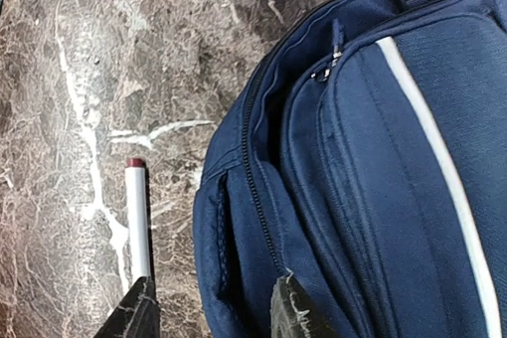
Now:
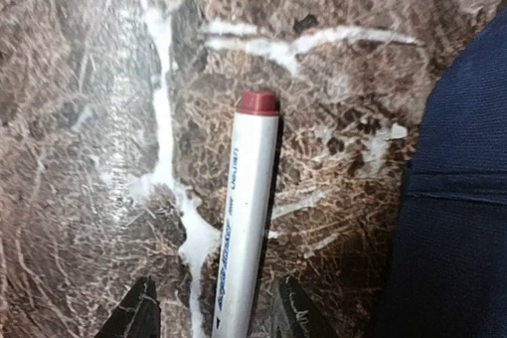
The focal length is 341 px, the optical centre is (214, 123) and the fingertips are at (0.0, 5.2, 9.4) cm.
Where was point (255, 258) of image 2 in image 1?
[145, 240]
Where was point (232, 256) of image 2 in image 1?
[133, 241]
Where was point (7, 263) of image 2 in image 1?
[18, 270]
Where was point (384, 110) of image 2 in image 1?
[197, 158]
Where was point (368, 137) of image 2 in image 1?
[191, 172]
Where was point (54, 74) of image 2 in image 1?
[43, 162]
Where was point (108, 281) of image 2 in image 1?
[76, 267]
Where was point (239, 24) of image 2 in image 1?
[124, 130]
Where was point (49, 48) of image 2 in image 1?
[39, 150]
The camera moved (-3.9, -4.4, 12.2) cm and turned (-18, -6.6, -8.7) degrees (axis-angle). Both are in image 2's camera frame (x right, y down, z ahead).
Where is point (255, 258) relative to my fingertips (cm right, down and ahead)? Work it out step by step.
In image 1: (145, 240)
Lens distortion: small
Without the rotation = (145, 240) rotated by (18, 6.6, 8.7) degrees = (180, 120)
Parallax in y = 120 − 258 = -138 px
Pixels from centre = 120 − 123 = -3 px
Depth = (focal length × move down − pixels from centre × move ahead) ÷ parallax = (341 × (-4.4) − (-3) × 12.2) ÷ (-138) = (-1500.4 − (-36.6)) ÷ (-138) = -1463.8 ÷ (-138) = 10.6 cm
Right of the camera ≈ 1.4 cm
Down from the camera ≈ 4.4 cm
Offset = (right, down, depth) − fingertips = (1.4, 4.4, 10.6) − (0.0, 5.2, 9.4) = (1.4, -0.8, 1.2) cm
Between the fingers? maybe
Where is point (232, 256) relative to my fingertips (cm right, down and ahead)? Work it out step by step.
In image 1: (133, 241)
Lens distortion: small
Without the rotation = (133, 241) rotated by (18, 6.6, 8.7) degrees = (169, 119)
Parallax in y = 119 − 256 = -137 px
Pixels from centre = 119 − 123 = -4 px
Depth = (focal length × move down − pixels from centre × move ahead) ÷ parallax = (341 × (-4.4) − (-4) × 12.2) ÷ (-137) = (-1500.4 − (-48.8)) ÷ (-137) = -1451.6 ÷ (-137) = 10.6 cm
Right of the camera ≈ 0.6 cm
Down from the camera ≈ 4.4 cm
Offset = (right, down, depth) − fingertips = (0.6, 4.4, 10.6) − (0.0, 5.2, 9.4) = (0.6, -0.8, 1.2) cm
Between the fingers? maybe
